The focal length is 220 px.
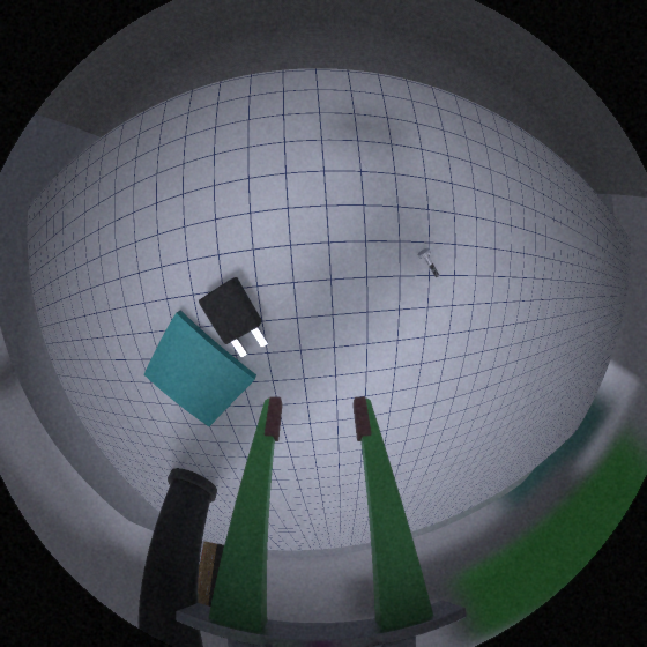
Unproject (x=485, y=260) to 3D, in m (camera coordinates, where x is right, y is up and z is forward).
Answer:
(0.173, 0.067, 0.186)

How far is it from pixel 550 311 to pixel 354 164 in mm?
361

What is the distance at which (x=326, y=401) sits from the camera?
22.2 cm

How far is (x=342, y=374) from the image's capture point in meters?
0.213

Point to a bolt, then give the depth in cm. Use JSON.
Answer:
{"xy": [424, 254], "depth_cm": 16.9}

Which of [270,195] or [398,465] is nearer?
[270,195]

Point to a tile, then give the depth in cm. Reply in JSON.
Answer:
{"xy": [196, 371], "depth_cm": 18.9}

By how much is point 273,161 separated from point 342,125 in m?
0.069

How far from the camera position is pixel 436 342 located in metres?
0.212

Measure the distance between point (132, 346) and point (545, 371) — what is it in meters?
0.647

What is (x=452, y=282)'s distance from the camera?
0.628 feet

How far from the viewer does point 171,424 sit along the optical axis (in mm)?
221

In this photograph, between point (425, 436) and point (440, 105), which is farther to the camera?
point (425, 436)

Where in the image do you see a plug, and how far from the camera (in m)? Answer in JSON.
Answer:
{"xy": [232, 314], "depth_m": 0.166}

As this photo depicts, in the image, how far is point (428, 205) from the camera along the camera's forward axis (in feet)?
0.543

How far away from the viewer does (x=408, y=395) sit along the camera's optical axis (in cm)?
23.1

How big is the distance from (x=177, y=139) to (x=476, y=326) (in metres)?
0.366

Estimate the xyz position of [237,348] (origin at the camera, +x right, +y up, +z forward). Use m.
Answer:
(-0.075, -0.022, 0.183)

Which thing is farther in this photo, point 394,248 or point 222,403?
point 222,403

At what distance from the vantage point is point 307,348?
20.0 cm
